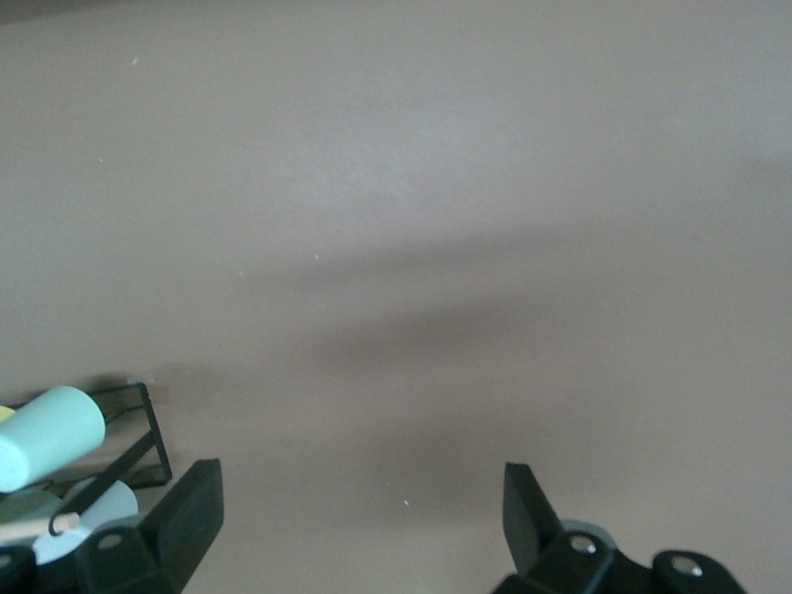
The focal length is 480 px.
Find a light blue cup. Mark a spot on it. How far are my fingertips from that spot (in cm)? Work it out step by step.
Where the fingertips would meet: pixel (367, 473), depth ≈ 16.4 cm
Light blue cup: pixel (58, 426), depth ≈ 44.3 cm
Ahead = object depth − fingertip depth = 44.3 − 16.4 = 27.9 cm
Right of the fingertips ≈ -30.7 cm
Down from the fingertips ≈ 5.9 cm
Total distance = √(ahead² + right² + down²) = √(27.9² + (-30.7)² + 5.9²) = 41.9 cm
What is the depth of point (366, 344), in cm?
55.5
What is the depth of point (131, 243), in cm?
52.9
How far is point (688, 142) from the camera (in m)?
0.52
